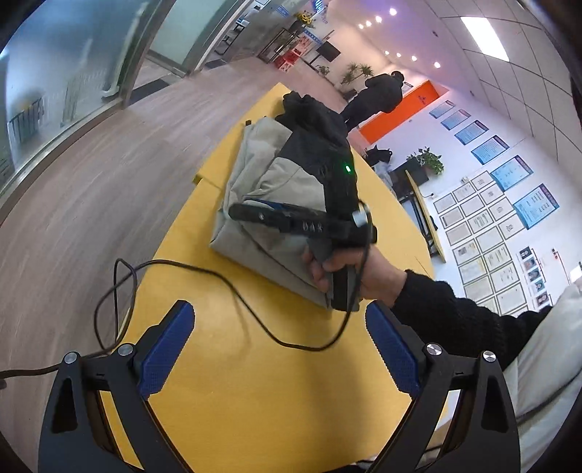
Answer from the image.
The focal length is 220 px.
Q: Not the pixel distance, the real one: how far is pixel [370, 278] from pixel [161, 307], in inches?
A: 11.7 inches.
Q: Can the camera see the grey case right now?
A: No.
Q: Find the depth of the grey jacket at pixel [276, 174]. Answer in inches.
A: 15.7 inches.
Q: What's the distance to the yellow table at pixel [254, 381] from the camera position, in inches?
A: 10.6 inches.
